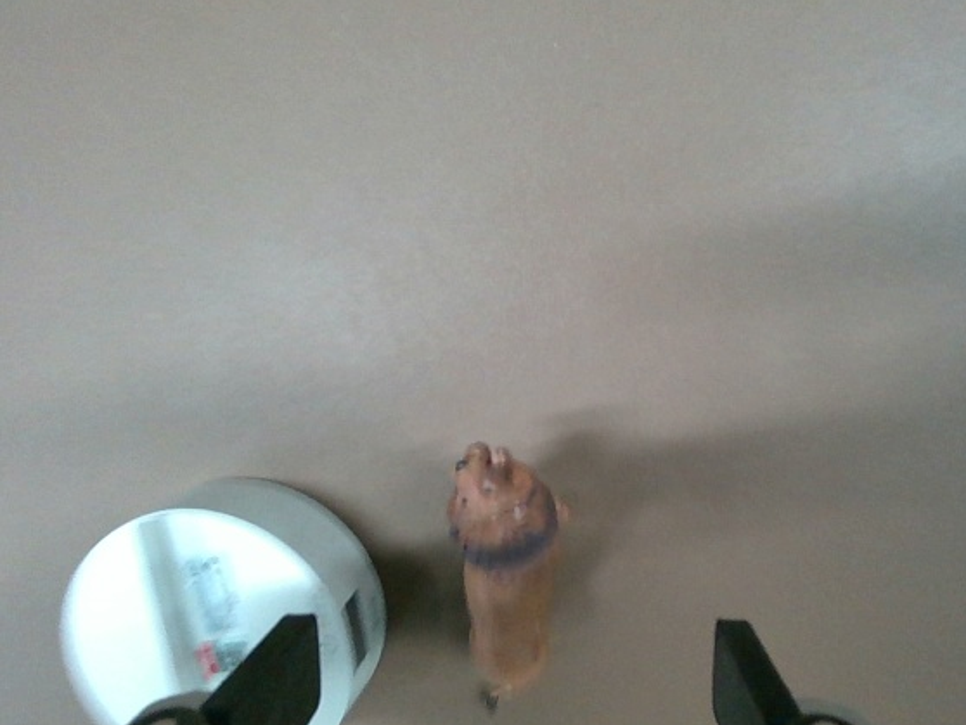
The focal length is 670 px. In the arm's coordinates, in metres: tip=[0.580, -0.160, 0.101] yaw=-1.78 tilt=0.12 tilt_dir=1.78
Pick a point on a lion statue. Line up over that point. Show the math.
Lion statue: at (504, 568)
Where the gripper would land: (546, 574)
Offset right in the picture ≈ -0.011 m
Offset up in the picture ≈ 0.009 m
Picture right, in the arm's axes = (cos(yaw), sin(yaw)) = (cos(-1.78), sin(-1.78)) = (-0.208, -0.978)
Picture up, in the arm's axes = (-sin(yaw), cos(yaw)) = (0.978, -0.208)
Move = offset right × picture right + offset up × picture up = -0.011 × (-0.208, -0.978) + 0.009 × (0.978, -0.208) = (0.011, 0.009) m
Goal = tip + move = (0.580, -0.160) + (0.011, 0.009) = (0.591, -0.151) m
Length of the move = √(0.011² + 0.009²) = 0.014 m
Lined up to begin with (within 0.02 m)? 0.014 < 0.02, so yes
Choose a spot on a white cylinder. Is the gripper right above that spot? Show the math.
White cylinder: at (217, 615)
Where the gripper would land: (546, 574)
Offset right in the picture ≈ -0.131 m
Offset up in the picture ≈ -0.028 m
Picture right, in the arm's axes = (cos(yaw), sin(yaw)) = (cos(-1.78), sin(-1.78)) = (-0.208, -0.978)
Picture up, in the arm's axes = (-sin(yaw), cos(yaw)) = (0.978, -0.208)
Move = offset right × picture right + offset up × picture up = -0.131 × (-0.208, -0.978) + (-0.028) × (0.978, -0.208) = (0.000, 0.134) m
Goal = tip + move = (0.580, -0.160) + (0.000, 0.134) = (0.580, -0.026) m
Length of the move = √(0.000² + 0.134²) = 0.134 m
Lined up (within 0.02 m)? 0.134 ≥ 0.02, so no
